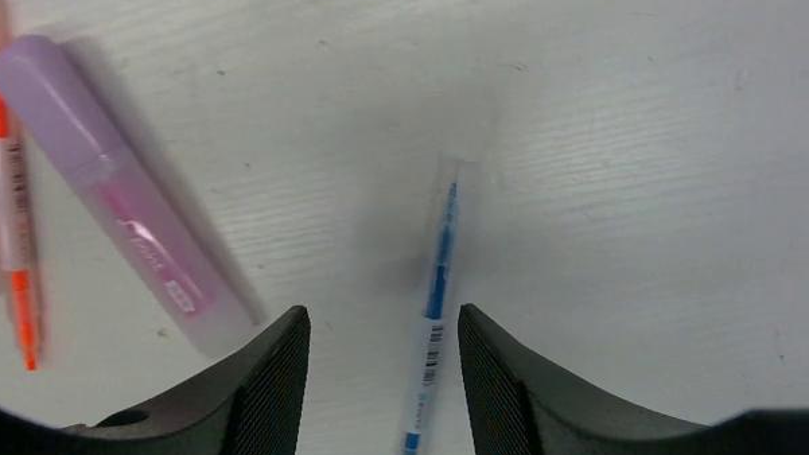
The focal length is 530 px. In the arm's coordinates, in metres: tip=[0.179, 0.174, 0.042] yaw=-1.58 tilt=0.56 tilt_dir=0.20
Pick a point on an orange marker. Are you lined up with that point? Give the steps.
Orange marker: pixel (6, 163)
Where the gripper would land: (398, 263)
Error right in the image ≈ -0.132 m
Error up in the image ≈ 0.034 m
Image right, in the arm's axes = (cos(yaw), sin(yaw)) = (cos(-1.58), sin(-1.58)) = (-0.009, -1.000)
Image up, in the arm's axes = (-sin(yaw), cos(yaw)) = (1.000, -0.009)
Move = error right · image right + error up · image up = -0.132 · (-0.009, -1.000) + 0.034 · (1.000, -0.009) = (0.035, 0.132) m
New position = tip + move = (0.179, 0.174) + (0.035, 0.132) = (0.214, 0.306) m
Distance to move = √(0.035² + 0.132²) = 0.137 m
Lined up (within 0.02 m)? 0.137 ≥ 0.02, so no
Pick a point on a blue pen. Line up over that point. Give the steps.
Blue pen: pixel (434, 317)
Where the gripper would land: (398, 263)
Error right in the image ≈ 0.013 m
Error up in the image ≈ -0.020 m
Image right, in the arm's axes = (cos(yaw), sin(yaw)) = (cos(-1.58), sin(-1.58)) = (-0.009, -1.000)
Image up, in the arm's axes = (-sin(yaw), cos(yaw)) = (1.000, -0.009)
Move = error right · image right + error up · image up = 0.013 · (-0.009, -1.000) + (-0.020) · (1.000, -0.009) = (-0.020, -0.013) m
New position = tip + move = (0.179, 0.174) + (-0.020, -0.013) = (0.159, 0.161) m
Distance to move = √((-0.020)² + (-0.013)²) = 0.024 m
Lined up before moving (within 0.02 m)? 0.024 ≥ 0.02, so no
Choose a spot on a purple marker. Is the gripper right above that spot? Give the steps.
Purple marker: pixel (32, 74)
Where the gripper would land: (398, 263)
Error right in the image ≈ -0.108 m
Error up in the image ≈ 0.063 m
Image right, in the arm's axes = (cos(yaw), sin(yaw)) = (cos(-1.58), sin(-1.58)) = (-0.009, -1.000)
Image up, in the arm's axes = (-sin(yaw), cos(yaw)) = (1.000, -0.009)
Move = error right · image right + error up · image up = -0.108 · (-0.009, -1.000) + 0.063 · (1.000, -0.009) = (0.064, 0.107) m
New position = tip + move = (0.179, 0.174) + (0.064, 0.107) = (0.243, 0.281) m
Distance to move = √(0.064² + 0.107²) = 0.125 m
Lined up (within 0.02 m)? 0.125 ≥ 0.02, so no
